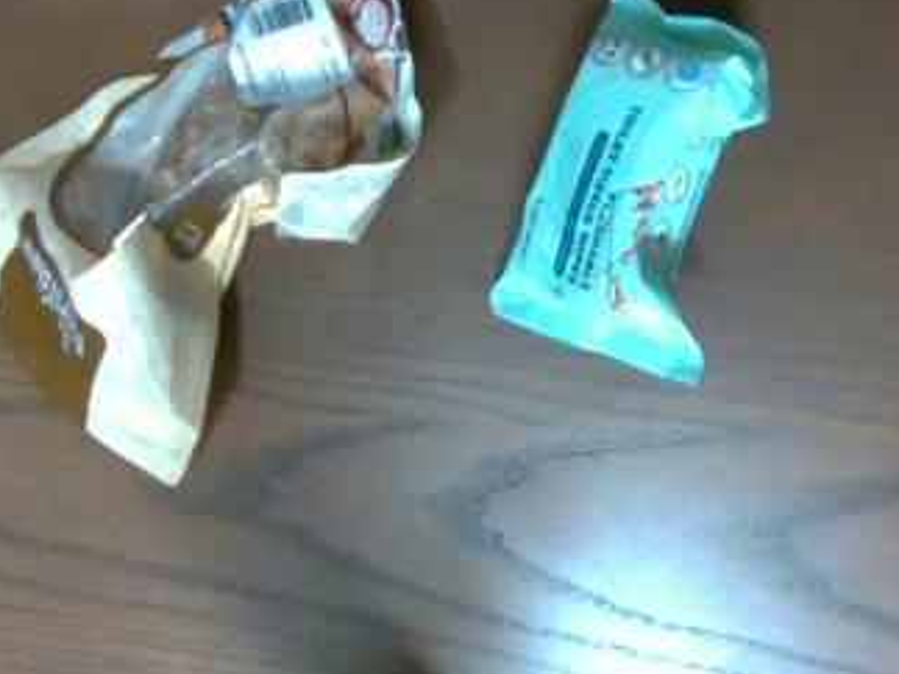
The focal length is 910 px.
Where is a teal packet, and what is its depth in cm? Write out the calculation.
Pixel: (674, 76)
Edge pixels: (589, 349), (714, 21)
Span in the image = sqrt((714 - 589)**2 + (349 - 21)**2) = 351 px
True span ~ 11.3 cm
Distance from the camera = focal length * true span / span in the image = 910 * 11.3 / 351 = 29.3 cm
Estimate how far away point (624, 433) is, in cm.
33.1
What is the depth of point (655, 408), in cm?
32.8
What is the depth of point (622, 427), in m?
0.331
